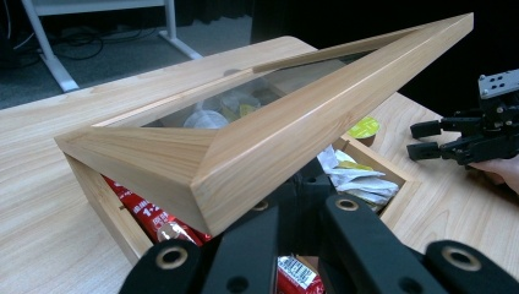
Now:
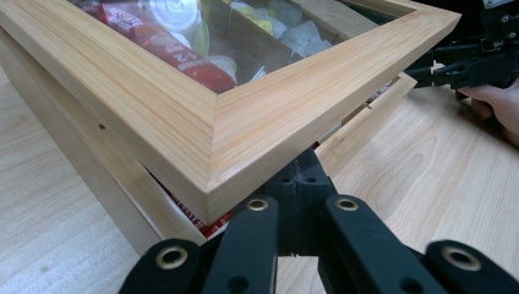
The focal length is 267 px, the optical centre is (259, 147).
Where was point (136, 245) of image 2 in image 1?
out of view
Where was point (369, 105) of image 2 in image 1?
hidden
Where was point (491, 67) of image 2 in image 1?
[494, 146]
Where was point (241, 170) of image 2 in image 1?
moved
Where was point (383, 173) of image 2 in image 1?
hidden
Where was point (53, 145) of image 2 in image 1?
[125, 260]
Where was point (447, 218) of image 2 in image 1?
out of view
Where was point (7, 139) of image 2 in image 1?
[93, 258]
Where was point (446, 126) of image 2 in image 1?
[458, 196]
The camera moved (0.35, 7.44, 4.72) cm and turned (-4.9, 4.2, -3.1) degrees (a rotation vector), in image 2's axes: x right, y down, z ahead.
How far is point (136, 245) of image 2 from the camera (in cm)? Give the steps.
Same point in image 1: out of view, so can't triangulate
Depth by eye: about 14.6 cm
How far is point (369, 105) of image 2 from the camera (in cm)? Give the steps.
Same point in image 1: hidden, so can't triangulate
Depth by eye: about 17.9 cm
